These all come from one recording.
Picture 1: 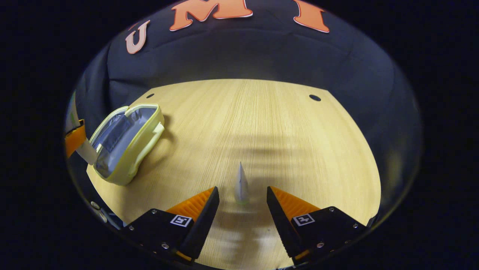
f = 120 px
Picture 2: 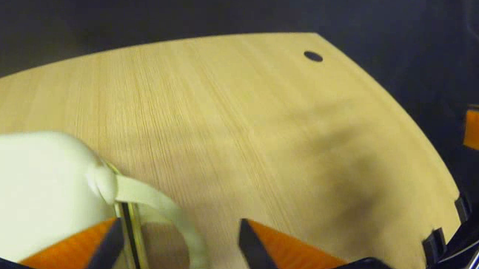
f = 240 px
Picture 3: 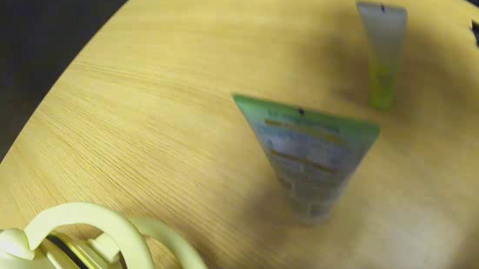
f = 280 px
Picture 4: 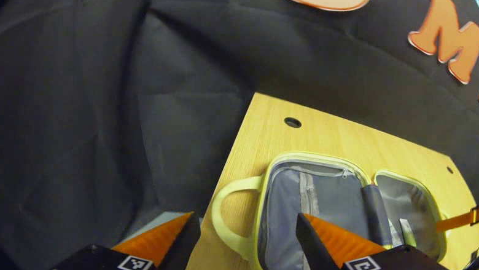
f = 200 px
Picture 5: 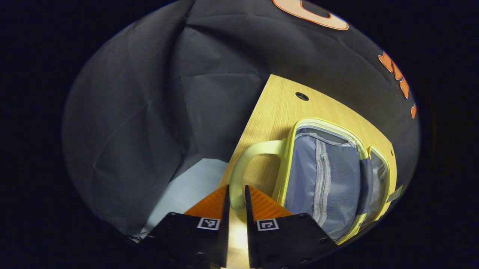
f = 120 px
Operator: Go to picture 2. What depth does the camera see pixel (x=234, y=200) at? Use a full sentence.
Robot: Pixel (x=234, y=200) sits 28.6 cm from the camera.
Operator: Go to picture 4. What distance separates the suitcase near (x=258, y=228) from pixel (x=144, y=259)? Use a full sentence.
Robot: Measured point to point, the suitcase near (x=258, y=228) and pixel (x=144, y=259) are 18.8 cm apart.
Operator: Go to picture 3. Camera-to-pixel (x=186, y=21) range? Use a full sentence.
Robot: From where the picture was taken, pixel (x=186, y=21) is about 28.4 cm away.
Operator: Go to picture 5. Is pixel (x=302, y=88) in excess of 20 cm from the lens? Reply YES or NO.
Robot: YES
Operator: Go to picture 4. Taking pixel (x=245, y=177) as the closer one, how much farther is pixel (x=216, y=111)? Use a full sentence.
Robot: The camera's distance to pixel (x=216, y=111) is greater than its distance to pixel (x=245, y=177) by 34.7 cm.
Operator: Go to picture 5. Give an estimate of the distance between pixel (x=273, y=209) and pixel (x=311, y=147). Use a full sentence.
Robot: The distance from pixel (x=273, y=209) to pixel (x=311, y=147) is 17.8 cm.
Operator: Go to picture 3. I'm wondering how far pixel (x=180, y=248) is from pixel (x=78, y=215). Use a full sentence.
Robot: The segment joining pixel (x=78, y=215) and pixel (x=180, y=248) has a length of 5.4 cm.
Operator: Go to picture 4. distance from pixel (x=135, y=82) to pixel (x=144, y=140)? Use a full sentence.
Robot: Pixel (x=135, y=82) and pixel (x=144, y=140) sit about 28.4 cm from each other.
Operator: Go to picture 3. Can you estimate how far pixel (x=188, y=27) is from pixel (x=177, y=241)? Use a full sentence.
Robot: Taking depth into account, pixel (x=177, y=241) and pixel (x=188, y=27) are 24.5 cm apart.
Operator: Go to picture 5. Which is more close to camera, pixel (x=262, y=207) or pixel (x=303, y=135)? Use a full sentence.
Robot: Of pixel (x=262, y=207) and pixel (x=303, y=135), the camera is closer to pixel (x=262, y=207).
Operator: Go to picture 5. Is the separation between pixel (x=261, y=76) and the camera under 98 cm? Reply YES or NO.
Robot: YES
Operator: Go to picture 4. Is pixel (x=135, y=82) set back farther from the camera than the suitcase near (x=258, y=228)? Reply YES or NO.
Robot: YES
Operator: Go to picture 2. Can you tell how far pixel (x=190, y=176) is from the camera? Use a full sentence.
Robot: The distance between the lens and pixel (x=190, y=176) is 30.0 cm.
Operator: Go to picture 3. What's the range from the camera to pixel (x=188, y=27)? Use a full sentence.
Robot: The distance from the camera to pixel (x=188, y=27) is 27.8 cm.
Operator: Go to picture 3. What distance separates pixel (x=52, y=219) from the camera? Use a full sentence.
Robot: The estimated depth of pixel (x=52, y=219) from the camera is 10.6 cm.
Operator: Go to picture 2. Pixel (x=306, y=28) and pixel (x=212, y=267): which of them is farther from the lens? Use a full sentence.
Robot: Comparing pixel (x=306, y=28) with pixel (x=212, y=267), the object at greater depth is pixel (x=306, y=28).
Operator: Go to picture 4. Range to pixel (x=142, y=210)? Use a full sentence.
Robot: From the lens, pixel (x=142, y=210) is about 90.4 cm away.
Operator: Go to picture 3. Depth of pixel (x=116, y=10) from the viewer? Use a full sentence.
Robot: From the lens, pixel (x=116, y=10) is about 37.2 cm away.
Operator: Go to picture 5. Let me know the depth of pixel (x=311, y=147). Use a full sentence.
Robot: Seen from the camera, pixel (x=311, y=147) lies at a depth of 21.0 cm.
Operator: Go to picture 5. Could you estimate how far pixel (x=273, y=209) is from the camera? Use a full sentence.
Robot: Pixel (x=273, y=209) lies at roughly 8.6 cm from the camera.
